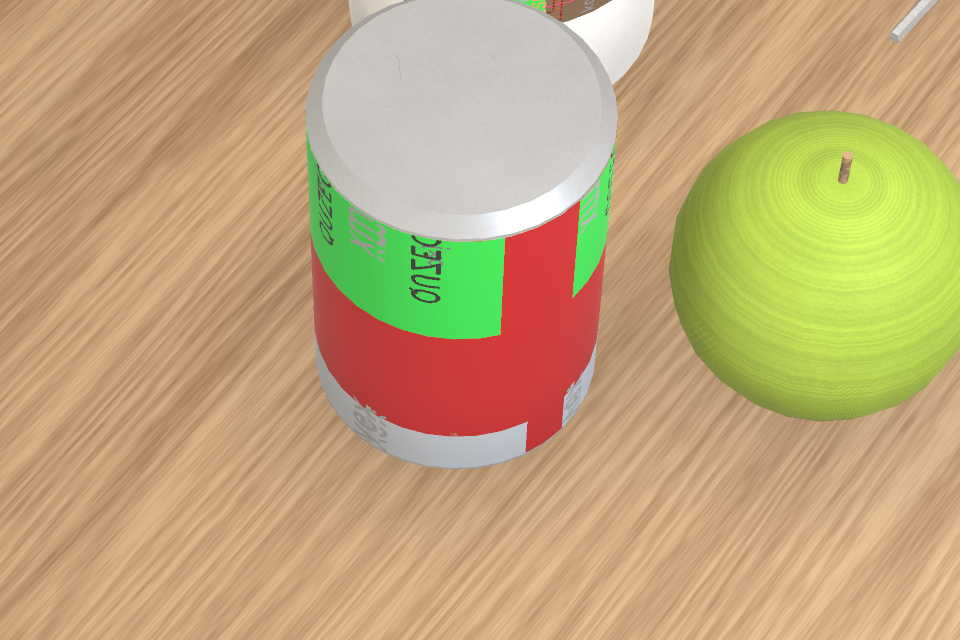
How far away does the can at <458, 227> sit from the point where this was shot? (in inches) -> 27.4
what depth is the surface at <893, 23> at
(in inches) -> 34.3
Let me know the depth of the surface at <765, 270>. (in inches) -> 29.3
